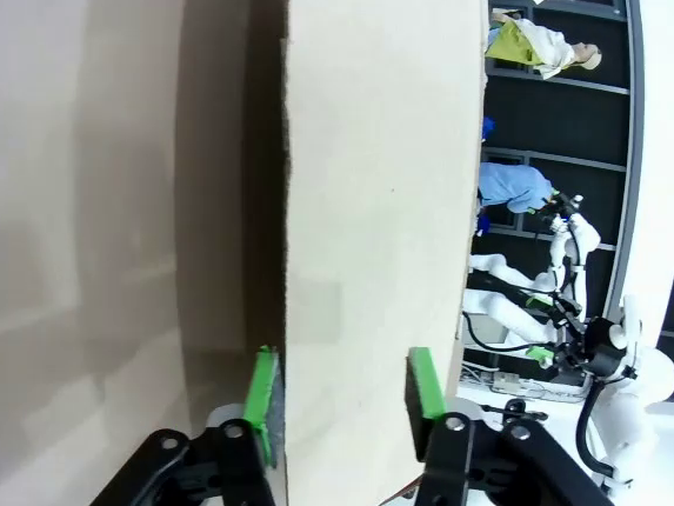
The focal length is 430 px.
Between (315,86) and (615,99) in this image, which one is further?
(615,99)

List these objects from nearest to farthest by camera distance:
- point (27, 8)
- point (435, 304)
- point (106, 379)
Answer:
point (27, 8), point (106, 379), point (435, 304)

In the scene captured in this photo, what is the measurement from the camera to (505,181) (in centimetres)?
315.3

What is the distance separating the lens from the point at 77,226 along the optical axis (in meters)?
0.113

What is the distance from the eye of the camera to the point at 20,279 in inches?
3.74

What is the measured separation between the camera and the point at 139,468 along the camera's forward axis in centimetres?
8.3

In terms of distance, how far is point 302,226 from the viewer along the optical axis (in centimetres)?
15.0

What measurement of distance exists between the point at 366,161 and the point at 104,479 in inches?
6.27

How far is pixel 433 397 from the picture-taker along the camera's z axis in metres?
0.117

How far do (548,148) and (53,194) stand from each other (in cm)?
465.7

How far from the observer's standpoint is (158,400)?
6.14 inches

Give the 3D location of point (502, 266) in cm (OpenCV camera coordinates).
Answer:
(109.1, 8.7, 266.5)

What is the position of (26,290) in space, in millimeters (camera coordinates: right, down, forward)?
(-87, 10, 97)

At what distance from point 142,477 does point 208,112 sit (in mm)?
137

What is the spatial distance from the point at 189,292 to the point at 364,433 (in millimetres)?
111

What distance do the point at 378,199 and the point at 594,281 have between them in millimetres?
4964

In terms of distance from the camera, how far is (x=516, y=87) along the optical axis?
395.4 cm

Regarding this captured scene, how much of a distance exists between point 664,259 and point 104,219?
5.037 meters

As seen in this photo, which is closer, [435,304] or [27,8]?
[27,8]

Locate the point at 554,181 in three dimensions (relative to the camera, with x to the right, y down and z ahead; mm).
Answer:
(2309, -757, 4088)

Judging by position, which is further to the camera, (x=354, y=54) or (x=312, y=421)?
(x=312, y=421)

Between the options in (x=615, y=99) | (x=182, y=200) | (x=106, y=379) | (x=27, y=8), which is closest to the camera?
(x=27, y=8)

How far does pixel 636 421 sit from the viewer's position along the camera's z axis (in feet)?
1.778
